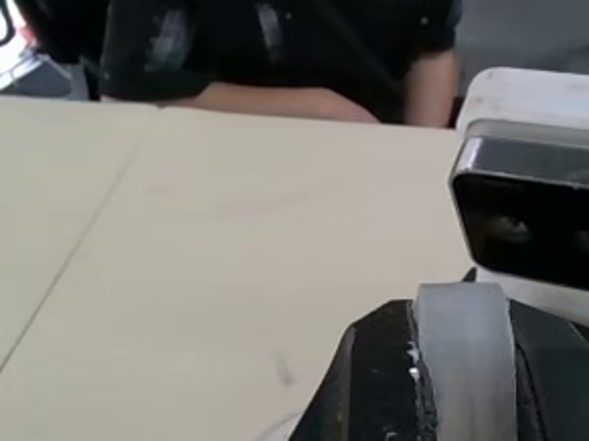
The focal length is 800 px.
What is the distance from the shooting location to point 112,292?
1.565ft

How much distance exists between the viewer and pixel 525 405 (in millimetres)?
74

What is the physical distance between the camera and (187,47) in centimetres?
91.3

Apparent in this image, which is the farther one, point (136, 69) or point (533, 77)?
point (136, 69)

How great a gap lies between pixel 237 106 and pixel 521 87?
2.430ft

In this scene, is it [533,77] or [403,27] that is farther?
[403,27]

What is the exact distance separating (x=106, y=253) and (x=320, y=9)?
494 mm

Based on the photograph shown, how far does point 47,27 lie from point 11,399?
70.9 cm

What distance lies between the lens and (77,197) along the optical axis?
57.5 centimetres

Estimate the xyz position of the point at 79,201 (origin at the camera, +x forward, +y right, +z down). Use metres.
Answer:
(0.569, -0.148, -0.013)

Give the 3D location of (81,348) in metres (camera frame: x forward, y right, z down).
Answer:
(0.432, -0.113, 0.069)

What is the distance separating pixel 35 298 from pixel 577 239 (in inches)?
14.66

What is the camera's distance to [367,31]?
0.938 m

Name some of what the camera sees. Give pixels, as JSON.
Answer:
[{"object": "white plunger ring", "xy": [464, 405]}]

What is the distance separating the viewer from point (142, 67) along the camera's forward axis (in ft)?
2.988

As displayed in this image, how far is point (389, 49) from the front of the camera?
0.963 m

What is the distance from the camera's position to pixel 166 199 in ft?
1.892
